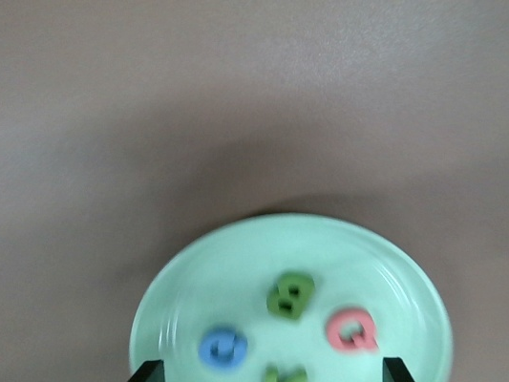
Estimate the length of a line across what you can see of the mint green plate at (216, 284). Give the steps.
Actual size ≈ 19.3 cm
Opposite edges: (131, 336), (451, 336)
Size in the image = 451 - 131 = 320 px
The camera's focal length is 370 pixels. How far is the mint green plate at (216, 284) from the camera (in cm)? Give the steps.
Distance from the camera = focal length × actual size / size in the image = 370 × 19.3 / 320 = 22.3 cm
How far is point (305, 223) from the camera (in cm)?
20.7
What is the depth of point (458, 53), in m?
0.195
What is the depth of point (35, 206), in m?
0.219
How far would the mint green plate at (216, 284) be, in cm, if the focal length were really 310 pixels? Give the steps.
Distance from the camera = focal length × actual size / size in the image = 310 × 19.3 / 320 = 18.7 cm
